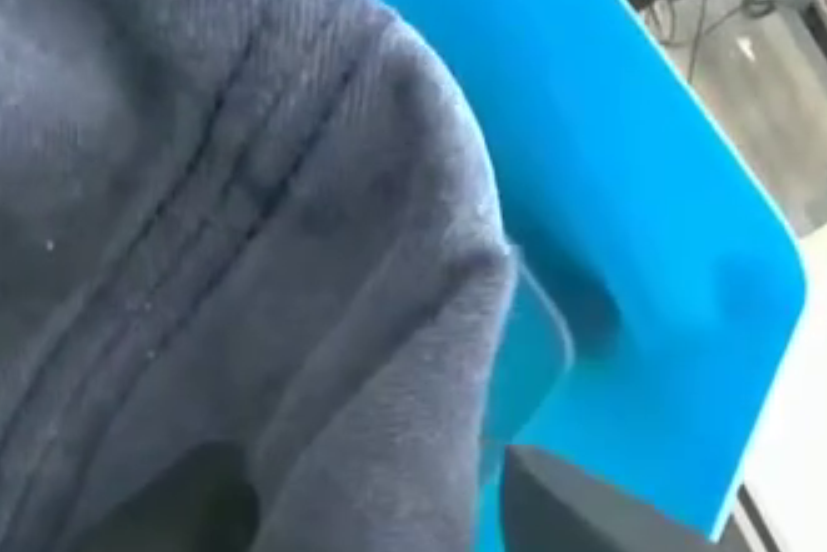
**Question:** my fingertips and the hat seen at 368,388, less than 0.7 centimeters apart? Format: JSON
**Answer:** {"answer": false}

